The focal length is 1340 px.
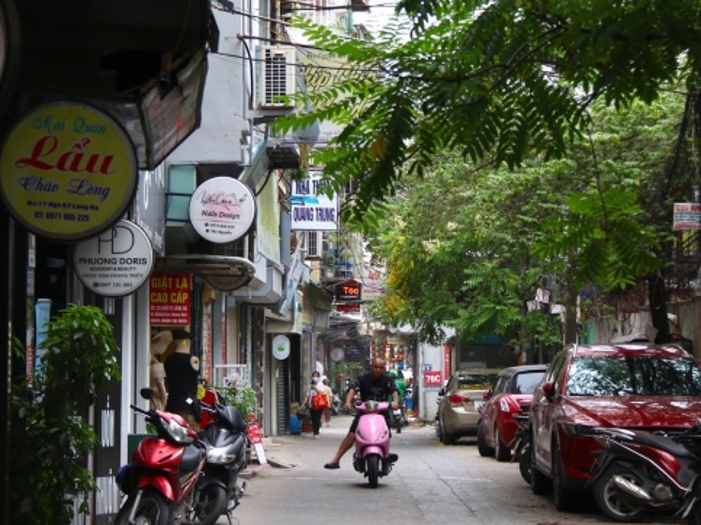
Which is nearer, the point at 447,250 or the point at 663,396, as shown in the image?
the point at 663,396

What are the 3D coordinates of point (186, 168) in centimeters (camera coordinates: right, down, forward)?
(-230, -132, 1879)

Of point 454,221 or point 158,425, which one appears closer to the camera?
point 158,425

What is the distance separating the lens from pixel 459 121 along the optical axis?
28.2 feet

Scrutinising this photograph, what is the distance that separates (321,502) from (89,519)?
15.7 ft

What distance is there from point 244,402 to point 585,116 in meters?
15.0

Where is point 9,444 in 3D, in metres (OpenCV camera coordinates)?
(-2.21, 1.18, 8.64)

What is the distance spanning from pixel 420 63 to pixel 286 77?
14.5 metres

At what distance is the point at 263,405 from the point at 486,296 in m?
8.16

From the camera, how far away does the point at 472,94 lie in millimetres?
8677

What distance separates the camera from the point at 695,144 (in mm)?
14968

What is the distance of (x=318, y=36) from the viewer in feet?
35.1

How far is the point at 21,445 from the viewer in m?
8.76

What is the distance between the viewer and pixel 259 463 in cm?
2373

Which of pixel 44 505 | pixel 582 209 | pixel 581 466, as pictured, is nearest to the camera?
pixel 44 505

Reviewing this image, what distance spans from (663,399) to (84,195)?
9.35 meters

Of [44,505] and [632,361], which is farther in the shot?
[632,361]

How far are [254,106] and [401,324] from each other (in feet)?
61.9

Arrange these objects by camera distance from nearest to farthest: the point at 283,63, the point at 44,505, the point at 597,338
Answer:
the point at 44,505 < the point at 283,63 < the point at 597,338

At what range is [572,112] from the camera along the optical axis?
8620mm

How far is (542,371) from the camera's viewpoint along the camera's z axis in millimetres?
25700

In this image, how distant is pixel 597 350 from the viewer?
1664cm

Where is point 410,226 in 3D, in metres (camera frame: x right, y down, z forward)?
(1.38, -0.82, 31.14)
